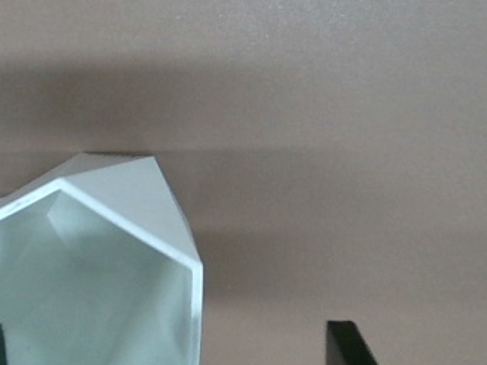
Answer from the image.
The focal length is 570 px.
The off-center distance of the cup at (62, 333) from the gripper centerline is 40 millimetres left.
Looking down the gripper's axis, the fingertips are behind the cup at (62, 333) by 42 millimetres.
